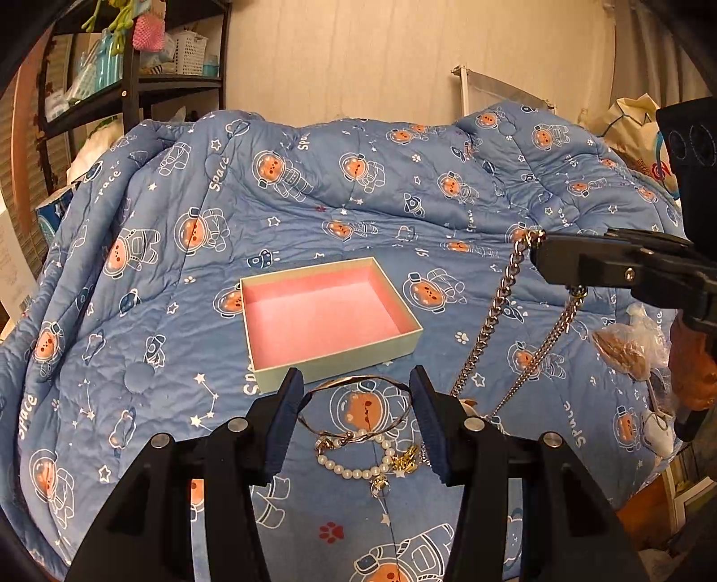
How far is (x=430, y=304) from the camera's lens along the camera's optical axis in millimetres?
417

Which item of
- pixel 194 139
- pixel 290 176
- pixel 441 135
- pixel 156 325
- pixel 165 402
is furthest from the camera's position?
pixel 441 135

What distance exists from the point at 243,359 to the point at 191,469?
26.8cm

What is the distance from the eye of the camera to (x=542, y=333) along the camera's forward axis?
1.305ft

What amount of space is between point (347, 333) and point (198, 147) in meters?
0.418

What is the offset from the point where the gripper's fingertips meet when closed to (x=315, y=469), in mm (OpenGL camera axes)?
(-40, -126, -95)

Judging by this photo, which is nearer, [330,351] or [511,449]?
[511,449]

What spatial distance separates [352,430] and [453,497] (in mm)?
129

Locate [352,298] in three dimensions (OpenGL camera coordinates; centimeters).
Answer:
(-0.8, 0.4, -41.3)

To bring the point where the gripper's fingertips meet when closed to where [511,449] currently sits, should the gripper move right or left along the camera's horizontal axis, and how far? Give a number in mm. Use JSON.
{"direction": "right", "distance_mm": 49}

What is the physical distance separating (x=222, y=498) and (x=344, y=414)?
0.244 meters

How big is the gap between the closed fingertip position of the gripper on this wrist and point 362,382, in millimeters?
196

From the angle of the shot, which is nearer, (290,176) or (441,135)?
(290,176)

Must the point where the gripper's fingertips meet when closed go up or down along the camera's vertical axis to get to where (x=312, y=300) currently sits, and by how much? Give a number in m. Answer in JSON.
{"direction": "up", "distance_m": 0.036}

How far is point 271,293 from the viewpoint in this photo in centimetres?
38.4

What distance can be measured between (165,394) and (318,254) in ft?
1.157

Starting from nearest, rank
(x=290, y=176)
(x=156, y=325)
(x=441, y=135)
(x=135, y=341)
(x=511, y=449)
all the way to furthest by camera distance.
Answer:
(x=511, y=449), (x=135, y=341), (x=156, y=325), (x=290, y=176), (x=441, y=135)

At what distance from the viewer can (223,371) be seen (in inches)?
11.58

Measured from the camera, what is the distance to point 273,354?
325 millimetres

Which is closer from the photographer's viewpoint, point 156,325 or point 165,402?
point 165,402

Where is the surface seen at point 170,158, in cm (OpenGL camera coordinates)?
(-32.0, 24.5, -34.2)

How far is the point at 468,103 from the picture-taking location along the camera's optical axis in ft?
3.127

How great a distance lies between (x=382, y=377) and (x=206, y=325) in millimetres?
247

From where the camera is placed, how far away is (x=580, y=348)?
1.207 feet

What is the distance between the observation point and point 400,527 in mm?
185

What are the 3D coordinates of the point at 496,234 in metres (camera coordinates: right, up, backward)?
(0.345, 0.167, -0.605)

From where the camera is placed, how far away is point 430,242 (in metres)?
0.582
